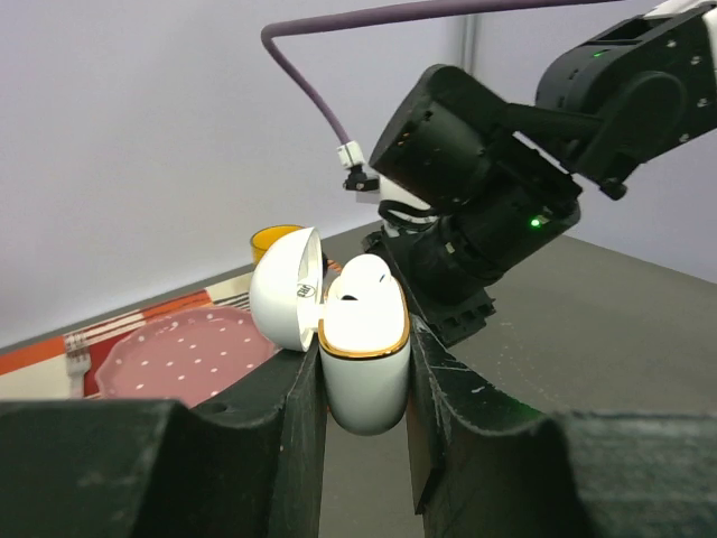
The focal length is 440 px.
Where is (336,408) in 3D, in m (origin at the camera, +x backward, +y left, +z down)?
(-0.108, 0.007, 0.034)

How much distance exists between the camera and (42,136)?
21.32 inches

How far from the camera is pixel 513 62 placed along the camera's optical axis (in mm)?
867

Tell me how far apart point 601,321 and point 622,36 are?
0.44 m

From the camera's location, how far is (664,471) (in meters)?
0.03

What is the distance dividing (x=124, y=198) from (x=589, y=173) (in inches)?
24.25

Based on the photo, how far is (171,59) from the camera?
60.2 centimetres

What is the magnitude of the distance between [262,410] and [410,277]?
0.24 m

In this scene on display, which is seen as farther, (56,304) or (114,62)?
(56,304)

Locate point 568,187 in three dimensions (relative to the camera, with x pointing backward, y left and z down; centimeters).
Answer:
(-24.8, -11.7, -4.7)

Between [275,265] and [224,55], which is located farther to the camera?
[224,55]

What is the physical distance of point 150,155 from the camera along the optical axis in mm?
628

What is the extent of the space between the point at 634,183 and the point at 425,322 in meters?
0.65

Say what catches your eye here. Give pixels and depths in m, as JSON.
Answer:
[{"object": "white charging case", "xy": [364, 348], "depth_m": 0.099}]

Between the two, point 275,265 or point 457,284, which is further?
point 457,284

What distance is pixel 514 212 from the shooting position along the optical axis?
244mm

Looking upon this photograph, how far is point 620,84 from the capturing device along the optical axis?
20.6cm

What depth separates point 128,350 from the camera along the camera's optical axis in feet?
1.74
